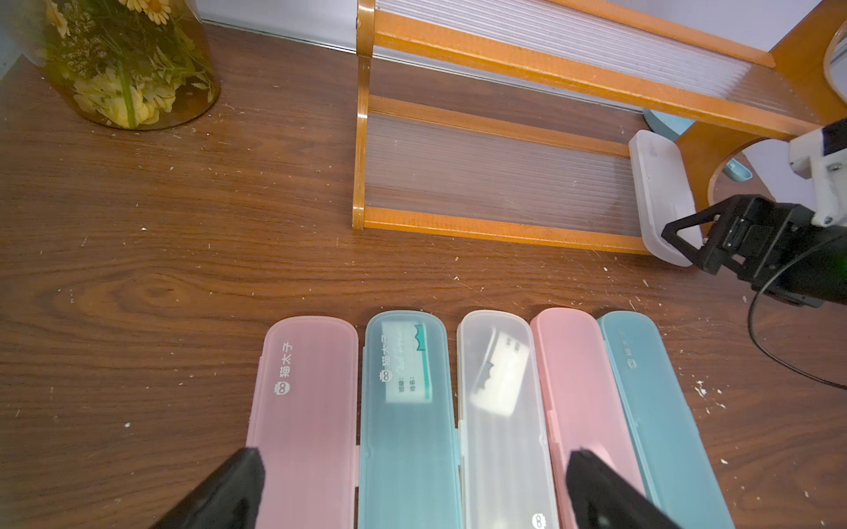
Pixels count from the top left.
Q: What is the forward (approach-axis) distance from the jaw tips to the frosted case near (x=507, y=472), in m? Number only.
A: 0.087
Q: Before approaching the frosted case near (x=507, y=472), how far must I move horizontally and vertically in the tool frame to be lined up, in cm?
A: right 6.7, then down 14.3
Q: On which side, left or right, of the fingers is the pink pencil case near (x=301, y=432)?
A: left
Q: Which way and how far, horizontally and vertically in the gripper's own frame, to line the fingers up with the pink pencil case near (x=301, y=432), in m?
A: left 0.089, then down 0.098
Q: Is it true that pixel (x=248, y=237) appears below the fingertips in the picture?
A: no
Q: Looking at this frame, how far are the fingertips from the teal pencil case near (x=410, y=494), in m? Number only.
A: 0.150
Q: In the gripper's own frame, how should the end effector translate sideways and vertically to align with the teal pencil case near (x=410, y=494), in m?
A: left 0.010, then down 0.134
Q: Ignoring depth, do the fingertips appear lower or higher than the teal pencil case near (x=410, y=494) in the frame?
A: higher
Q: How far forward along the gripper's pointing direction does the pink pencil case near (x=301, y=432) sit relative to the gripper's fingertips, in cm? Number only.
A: 8.6
